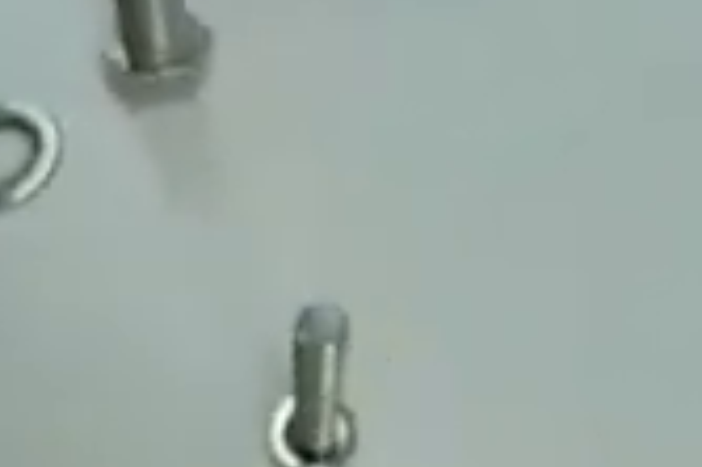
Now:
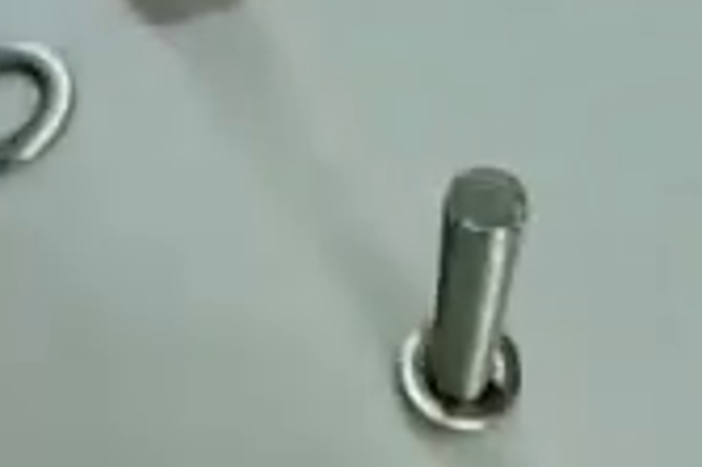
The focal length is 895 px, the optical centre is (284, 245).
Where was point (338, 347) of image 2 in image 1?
[232, 375]
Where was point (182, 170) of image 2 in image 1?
[135, 227]
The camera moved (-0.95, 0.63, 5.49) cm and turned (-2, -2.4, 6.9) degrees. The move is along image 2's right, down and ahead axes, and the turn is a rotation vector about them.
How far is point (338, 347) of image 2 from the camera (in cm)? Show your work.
Match in image 1: (232, 375)
Lens distortion: small
With the camera's turn undone = (232, 375) rotated by (2, 2.4, -6.9) degrees = (284, 346)
Shift in x = 284 - 338 = -54 px
Pixels from centre = 284 - 284 = 0 px
Depth = (focal length * move right - pixels from centre * move ahead) / shift = (895 * (-0.95) - 0 * 5.49) / (-54) = (-850.25 - 0) / (-54) = -850.25 / (-54) = 15.7 cm
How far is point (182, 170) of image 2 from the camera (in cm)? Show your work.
Match in image 1: (135, 227)
Lens distortion: small
With the camera's turn undone = (135, 227) rotated by (2, 2.4, -6.9) degrees = (170, 212)
Shift in y = 212 - 170 = 42 px
Pixels from centre = 212 - 245 = -33 px
Depth = (focal length * move down - pixels from centre * move ahead) / shift = (895 * 0.63 - (-33) * 5.49) / 42 = (563.85 - (-181.17)) / 42 = 745.02 / 42 = 17.7 cm
